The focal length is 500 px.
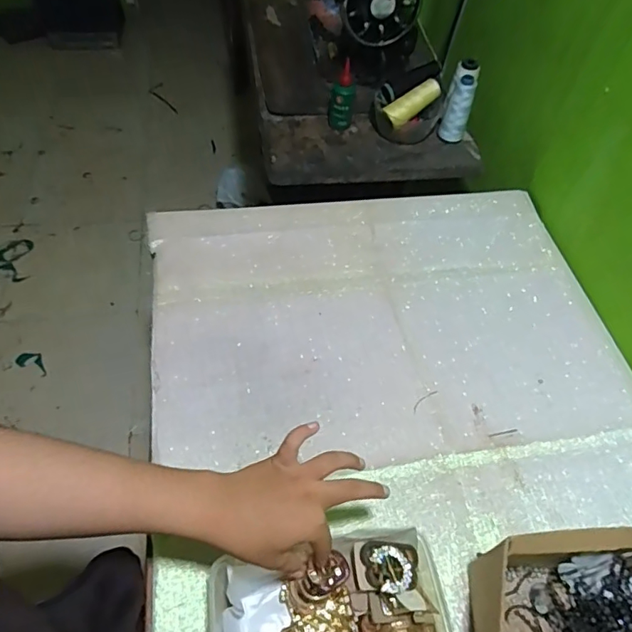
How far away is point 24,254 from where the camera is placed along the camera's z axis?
1.606 meters

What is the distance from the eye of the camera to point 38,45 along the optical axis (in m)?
2.295

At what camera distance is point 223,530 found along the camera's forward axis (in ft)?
1.212

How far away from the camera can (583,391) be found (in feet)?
2.054

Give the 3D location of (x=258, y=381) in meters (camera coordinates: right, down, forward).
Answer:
(-0.068, 0.079, 0.603)

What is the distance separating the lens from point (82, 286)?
5.154 ft

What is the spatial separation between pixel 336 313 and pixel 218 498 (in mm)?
346

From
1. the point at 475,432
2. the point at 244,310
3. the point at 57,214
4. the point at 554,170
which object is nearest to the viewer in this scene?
the point at 475,432

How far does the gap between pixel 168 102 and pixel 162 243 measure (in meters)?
1.693

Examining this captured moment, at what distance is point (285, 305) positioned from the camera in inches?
26.84

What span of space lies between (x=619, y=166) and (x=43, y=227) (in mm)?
1656

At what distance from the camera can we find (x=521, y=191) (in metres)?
0.823

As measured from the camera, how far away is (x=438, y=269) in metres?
0.726

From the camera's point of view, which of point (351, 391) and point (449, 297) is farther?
point (449, 297)

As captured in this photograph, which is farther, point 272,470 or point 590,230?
point 590,230

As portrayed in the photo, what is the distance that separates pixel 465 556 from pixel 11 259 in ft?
5.306

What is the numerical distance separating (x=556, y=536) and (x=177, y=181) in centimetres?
175.7

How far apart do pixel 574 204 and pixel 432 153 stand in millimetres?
285

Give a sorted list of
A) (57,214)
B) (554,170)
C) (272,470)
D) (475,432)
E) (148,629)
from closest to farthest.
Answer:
(272,470)
(148,629)
(475,432)
(554,170)
(57,214)

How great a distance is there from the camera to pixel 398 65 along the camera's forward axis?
3.197ft

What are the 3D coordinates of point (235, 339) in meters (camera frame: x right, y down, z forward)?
(-0.102, 0.029, 0.639)

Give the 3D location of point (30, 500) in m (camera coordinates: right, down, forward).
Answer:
(-0.186, 0.120, 0.329)

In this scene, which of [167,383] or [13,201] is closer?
[167,383]
